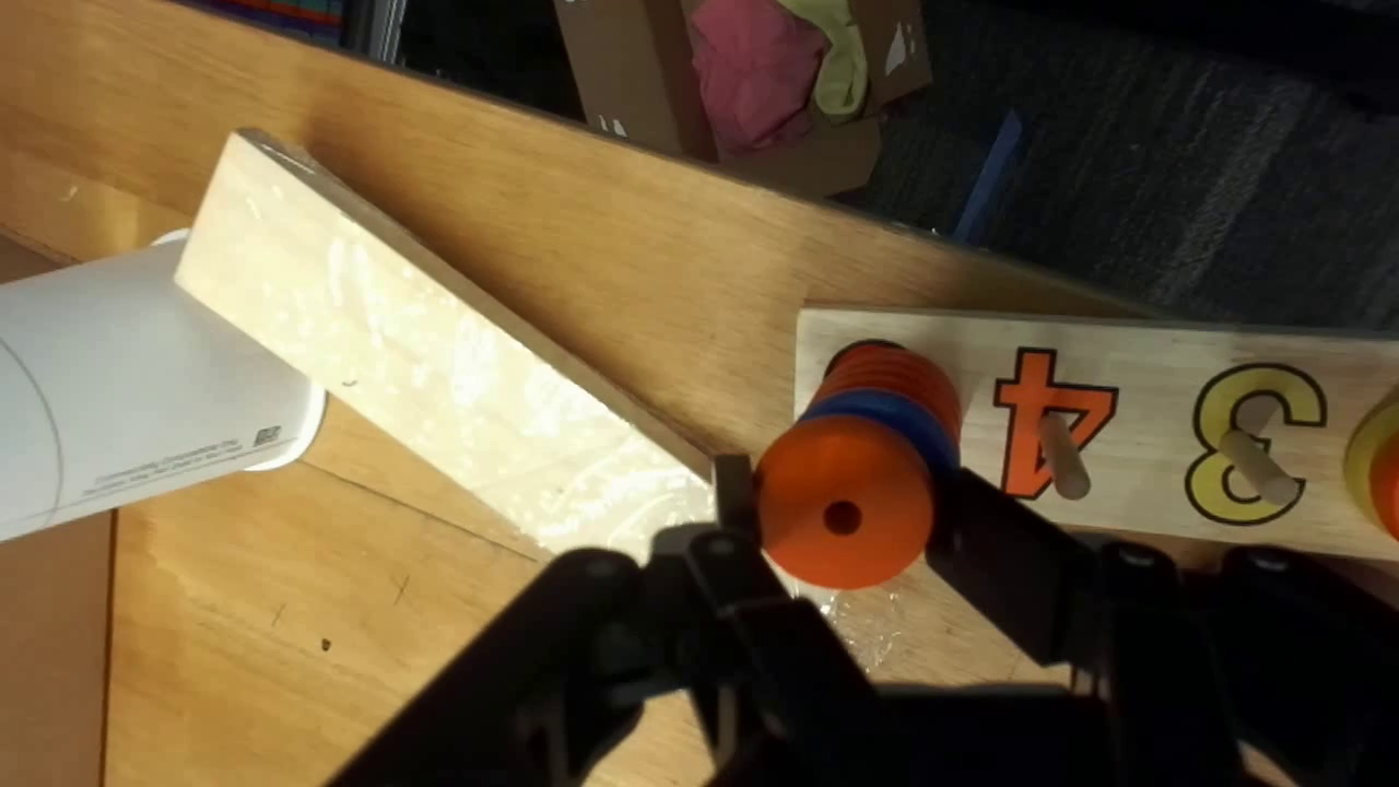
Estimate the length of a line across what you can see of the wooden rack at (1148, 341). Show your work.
Actual size ~ 5.6 cm
Edge pixels: (1091, 528), (1105, 319)
Apparent size = sqrt((1105 - 1091)**2 + (528 - 319)**2) = 209 px
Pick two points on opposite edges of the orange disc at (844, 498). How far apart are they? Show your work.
Actual size ~ 3.5 cm
Edge pixels: (844, 415), (844, 588)
Apparent size = 588 - 415 = 173 px
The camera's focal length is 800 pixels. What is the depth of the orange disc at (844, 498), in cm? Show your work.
Depth = focal length * actual size / apparent size = 800 * 3.5 / 173 = 16.2 cm
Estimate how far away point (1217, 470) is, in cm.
19.7
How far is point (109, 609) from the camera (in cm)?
35.2
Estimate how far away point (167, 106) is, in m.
0.267
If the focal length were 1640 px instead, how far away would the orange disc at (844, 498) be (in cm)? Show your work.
Depth = focal length * actual size / apparent size = 1640 * 3.5 / 173 = 33.2 cm
